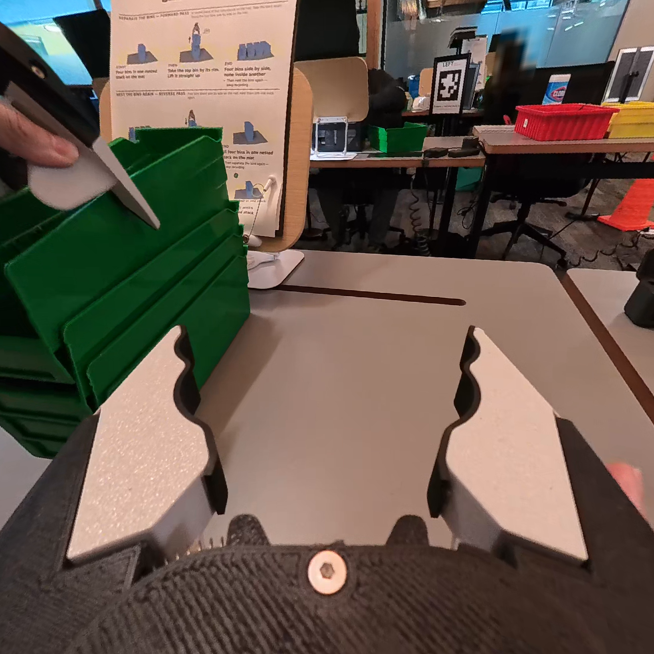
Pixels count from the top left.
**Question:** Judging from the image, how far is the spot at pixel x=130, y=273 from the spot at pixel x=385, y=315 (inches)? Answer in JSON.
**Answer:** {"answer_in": 13.0}

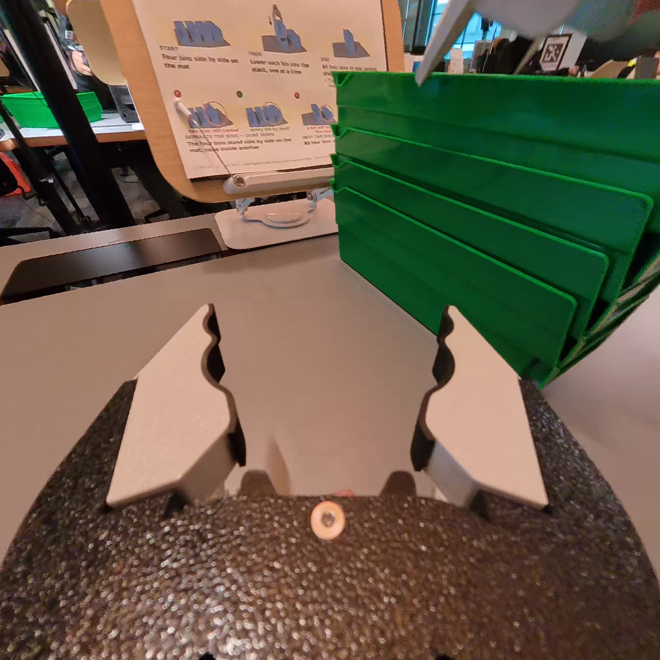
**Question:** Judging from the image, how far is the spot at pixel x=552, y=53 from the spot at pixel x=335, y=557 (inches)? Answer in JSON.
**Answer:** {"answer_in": 197.8}

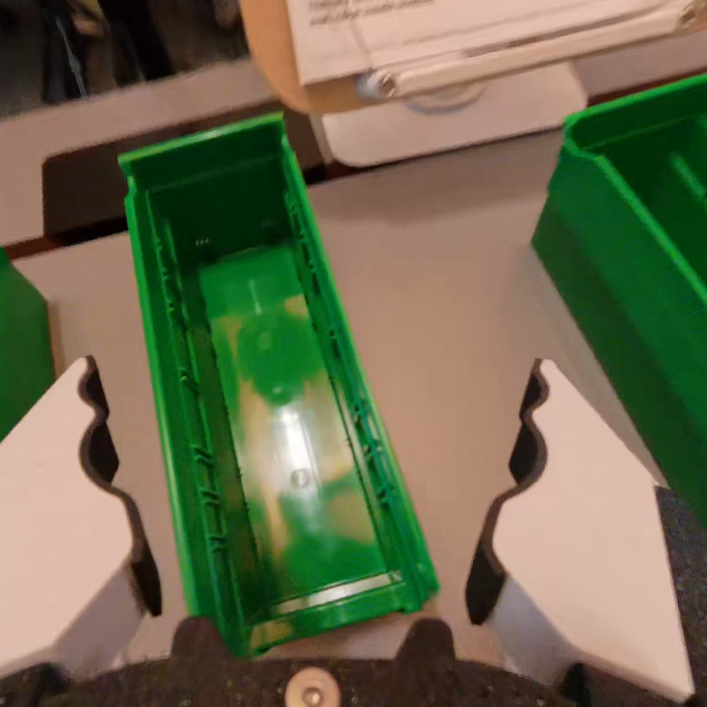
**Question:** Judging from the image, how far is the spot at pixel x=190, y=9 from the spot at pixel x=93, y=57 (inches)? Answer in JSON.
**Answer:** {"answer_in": 15.4}

